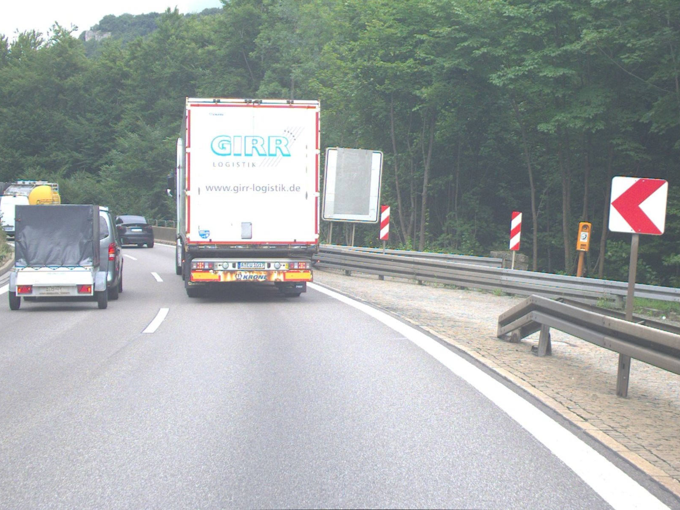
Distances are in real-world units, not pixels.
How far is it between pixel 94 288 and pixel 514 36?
30.4 m

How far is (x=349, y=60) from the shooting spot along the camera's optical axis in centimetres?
5768

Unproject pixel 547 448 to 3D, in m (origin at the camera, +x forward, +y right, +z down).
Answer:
(9.98, 1.43, 1.32)

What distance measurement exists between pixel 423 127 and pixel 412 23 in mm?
5185

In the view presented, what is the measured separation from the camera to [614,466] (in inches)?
366

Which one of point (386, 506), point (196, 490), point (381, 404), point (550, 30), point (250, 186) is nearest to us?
point (386, 506)

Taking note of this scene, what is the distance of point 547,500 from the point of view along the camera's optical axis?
814 centimetres

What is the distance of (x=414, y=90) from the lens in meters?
57.4

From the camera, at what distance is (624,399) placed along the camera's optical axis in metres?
13.1

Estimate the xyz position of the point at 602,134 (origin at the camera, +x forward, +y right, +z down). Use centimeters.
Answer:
(4639, 840, -384)

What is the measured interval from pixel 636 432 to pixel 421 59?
1548 inches

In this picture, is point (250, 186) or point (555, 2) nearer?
point (250, 186)

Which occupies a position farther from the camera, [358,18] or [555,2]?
[358,18]

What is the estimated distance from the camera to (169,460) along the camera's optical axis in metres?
9.48

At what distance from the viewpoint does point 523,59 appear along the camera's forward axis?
4895 cm

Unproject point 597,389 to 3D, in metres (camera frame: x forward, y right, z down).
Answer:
(13.75, 2.44, 1.26)

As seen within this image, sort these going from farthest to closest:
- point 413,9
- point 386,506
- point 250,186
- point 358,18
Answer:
point 358,18 > point 413,9 > point 250,186 > point 386,506

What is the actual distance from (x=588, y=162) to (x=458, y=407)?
143 ft

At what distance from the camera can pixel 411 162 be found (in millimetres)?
55356

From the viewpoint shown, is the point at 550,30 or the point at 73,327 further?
the point at 550,30

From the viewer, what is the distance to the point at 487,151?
216 ft

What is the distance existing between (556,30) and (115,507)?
129 feet

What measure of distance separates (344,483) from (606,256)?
142 feet
